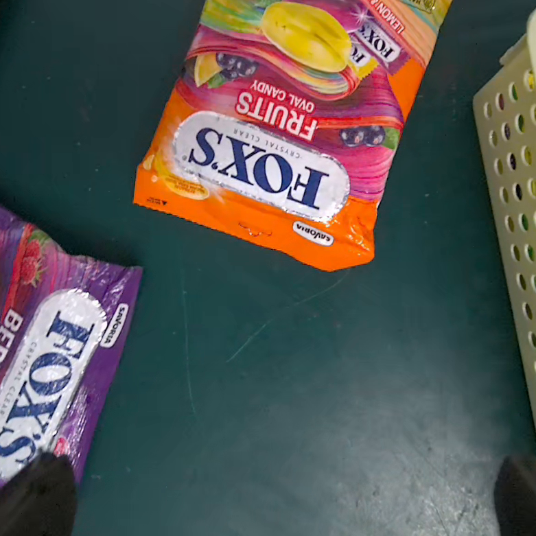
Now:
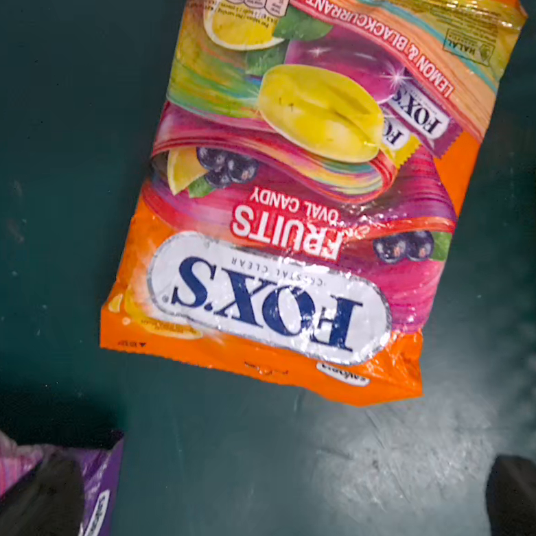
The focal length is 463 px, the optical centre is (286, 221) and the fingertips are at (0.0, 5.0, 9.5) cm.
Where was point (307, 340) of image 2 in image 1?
[285, 198]
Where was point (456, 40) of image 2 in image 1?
out of view
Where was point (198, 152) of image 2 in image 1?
[216, 56]
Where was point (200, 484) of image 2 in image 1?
[197, 321]
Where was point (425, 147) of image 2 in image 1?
[382, 67]
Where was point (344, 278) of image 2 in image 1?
[315, 154]
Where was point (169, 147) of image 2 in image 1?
[197, 53]
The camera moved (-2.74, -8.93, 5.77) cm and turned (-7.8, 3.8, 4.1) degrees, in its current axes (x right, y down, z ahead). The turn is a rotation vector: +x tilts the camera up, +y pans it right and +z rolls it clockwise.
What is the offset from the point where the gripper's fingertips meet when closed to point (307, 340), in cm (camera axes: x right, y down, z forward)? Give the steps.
In image 1: (285, 198)
Lens distortion: small
Corrected for the turn = (285, 198) rotated by (7.8, -3.8, -4.1) degrees = (250, 135)
Disparity in y = 135 - 340 = -205 px
Pixels from centre = 135 - 221 = -86 px
Depth = (focal length × move down - pixels from centre × move ahead) / disparity = (463 × (-8.93) - (-86) × 5.77) / (-205) = (-4134.59 - (-496.22)) / (-205) = -3638.37 / (-205) = 17.7 cm
Right of the camera ≈ 0.8 cm
Down from the camera ≈ 4.3 cm
Offset = (right, down, depth) - fingertips = (0.8, 4.3, 17.7) - (0.0, 5.0, 9.5) = (0.8, -0.7, 8.2) cm
If I closed now, would that point be between the fingertips? no
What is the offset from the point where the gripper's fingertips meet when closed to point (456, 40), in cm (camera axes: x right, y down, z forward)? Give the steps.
In image 1: out of view, so can't triangulate
Estimated depth ≈ 18.6 cm
Right of the camera ≈ 6.8 cm
Down from the camera ≈ -6.8 cm
Offset = (right, down, depth) - fingertips = (6.8, -6.8, 18.6) - (0.0, 5.0, 9.5) = (6.8, -11.8, 9.1) cm
If I closed now, would that point be between the fingertips? no
